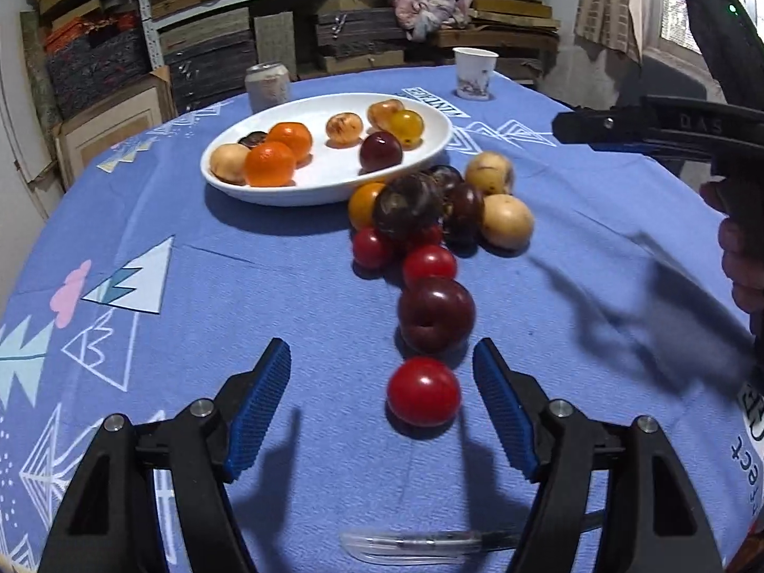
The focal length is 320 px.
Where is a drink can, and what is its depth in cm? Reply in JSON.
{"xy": [267, 85], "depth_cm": 38.2}
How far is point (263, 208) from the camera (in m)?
0.267
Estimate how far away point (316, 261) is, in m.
0.218
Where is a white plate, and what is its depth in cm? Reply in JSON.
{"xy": [333, 185], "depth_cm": 21.5}
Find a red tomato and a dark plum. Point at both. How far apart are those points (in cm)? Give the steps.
Red tomato: pixel (424, 391), depth: about 12.4 cm
Dark plum: pixel (436, 314), depth: about 14.6 cm
Offset in the image plane: about 3.0 cm
Depth offset = 14.6 - 12.4 = 2.2 cm
Straight-line distance = sqrt(offset in the image plane^2 + depth offset^2) = sqrt(3.0^2 + 2.2^2) = 3.7 cm
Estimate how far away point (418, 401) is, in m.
0.124
